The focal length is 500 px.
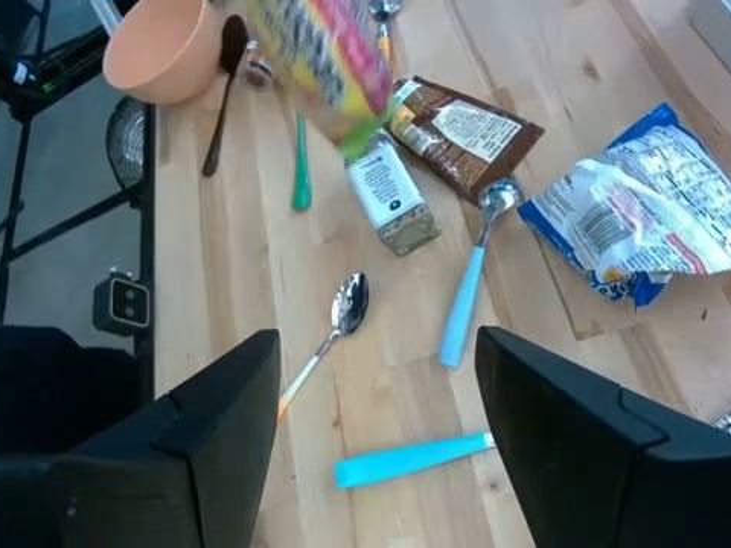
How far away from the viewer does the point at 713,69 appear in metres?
0.355

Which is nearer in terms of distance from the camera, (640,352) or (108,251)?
(640,352)

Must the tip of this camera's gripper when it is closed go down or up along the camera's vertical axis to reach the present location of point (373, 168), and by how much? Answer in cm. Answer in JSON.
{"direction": "up", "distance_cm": 10.1}

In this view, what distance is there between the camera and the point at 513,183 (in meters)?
0.384

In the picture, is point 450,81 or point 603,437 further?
point 450,81

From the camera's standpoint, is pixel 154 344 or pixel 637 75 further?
pixel 154 344

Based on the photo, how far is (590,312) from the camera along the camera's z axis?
333mm

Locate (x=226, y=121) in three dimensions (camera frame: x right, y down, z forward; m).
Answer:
(-0.158, -0.173, 0.551)

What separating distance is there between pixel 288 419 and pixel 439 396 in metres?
0.124

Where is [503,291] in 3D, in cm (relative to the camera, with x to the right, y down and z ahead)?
(9.8, 1.3, 36.2)

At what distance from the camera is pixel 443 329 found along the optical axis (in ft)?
1.209

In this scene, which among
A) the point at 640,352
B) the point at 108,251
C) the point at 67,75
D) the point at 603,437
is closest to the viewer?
the point at 603,437

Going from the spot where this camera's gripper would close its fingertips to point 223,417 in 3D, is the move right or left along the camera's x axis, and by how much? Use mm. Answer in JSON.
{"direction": "left", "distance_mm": 25}

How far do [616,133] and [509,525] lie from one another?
11.07 inches

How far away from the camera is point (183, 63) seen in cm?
51.8

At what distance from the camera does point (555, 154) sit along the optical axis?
381 mm

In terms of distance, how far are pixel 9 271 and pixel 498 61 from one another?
2.431m

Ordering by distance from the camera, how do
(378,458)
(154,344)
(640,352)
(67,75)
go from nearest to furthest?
(640,352), (378,458), (154,344), (67,75)

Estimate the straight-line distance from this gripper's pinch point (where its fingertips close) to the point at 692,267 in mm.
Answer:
224

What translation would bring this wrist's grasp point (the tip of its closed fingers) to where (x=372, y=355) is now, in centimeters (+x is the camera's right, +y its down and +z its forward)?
(0.0, 4.5, 27.5)

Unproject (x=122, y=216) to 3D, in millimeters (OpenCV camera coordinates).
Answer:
(-975, -229, 1935)

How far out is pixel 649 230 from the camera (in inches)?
11.00

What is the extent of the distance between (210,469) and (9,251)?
268.9 centimetres

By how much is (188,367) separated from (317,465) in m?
0.162

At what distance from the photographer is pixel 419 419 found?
13.92 inches

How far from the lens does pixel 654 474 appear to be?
5.7cm

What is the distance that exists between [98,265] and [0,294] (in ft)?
2.063
